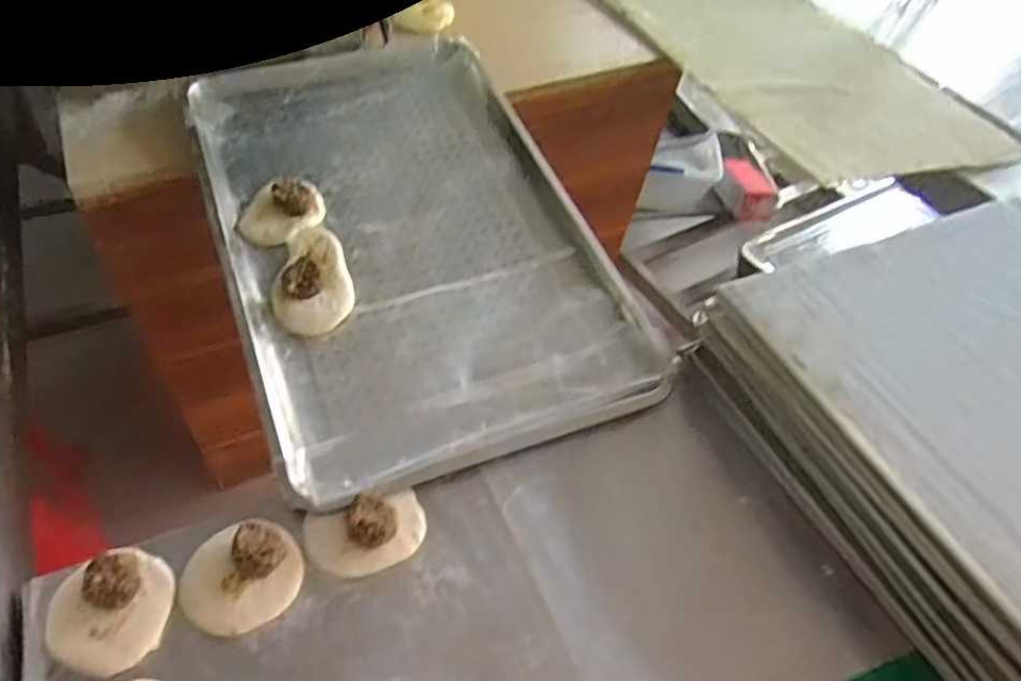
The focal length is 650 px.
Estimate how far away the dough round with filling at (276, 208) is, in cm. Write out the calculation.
Endpoints: (240, 234), (318, 189)
Real size ≈ 10.0 cm
Apparent size = √((318 − 240)² + (234 − 189)²) = 90 px
Depth = focal length × real size ÷ apparent size = 650 × 10.0 ÷ 90 = 72.2 cm
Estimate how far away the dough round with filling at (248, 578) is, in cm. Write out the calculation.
Endpoints: (180, 578), (304, 577)
Real size ≈ 9.7 cm
Apparent size = √((304 − 180)² + (578 − 577)²) = 124 px
Depth = focal length × real size ÷ apparent size = 650 × 9.7 ÷ 124 = 50.8 cm
